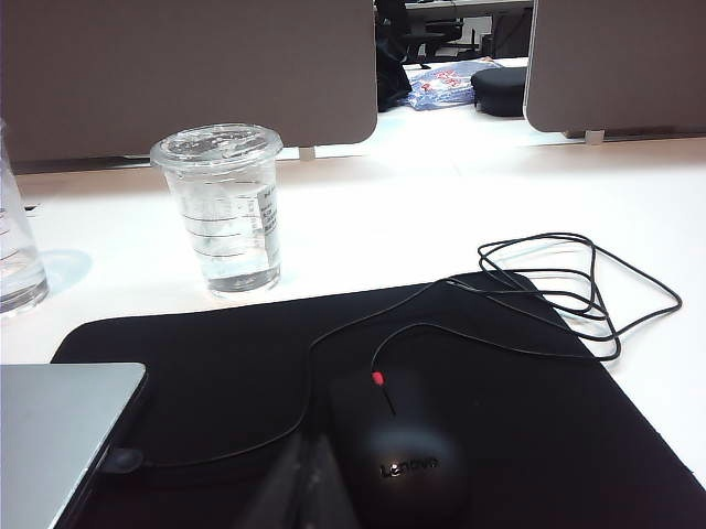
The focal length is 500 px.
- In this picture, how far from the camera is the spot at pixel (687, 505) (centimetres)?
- Approx. 23.4 centimetres
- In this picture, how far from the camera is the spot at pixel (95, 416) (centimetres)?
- Approx. 27.6 centimetres
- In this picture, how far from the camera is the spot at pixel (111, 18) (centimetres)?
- Approx. 60.6 centimetres
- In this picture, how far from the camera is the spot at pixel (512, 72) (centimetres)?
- Approx. 85.5 centimetres
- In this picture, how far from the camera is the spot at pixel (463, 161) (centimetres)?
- Approx. 67.6 centimetres
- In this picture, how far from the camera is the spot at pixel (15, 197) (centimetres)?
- Approx. 39.6 centimetres
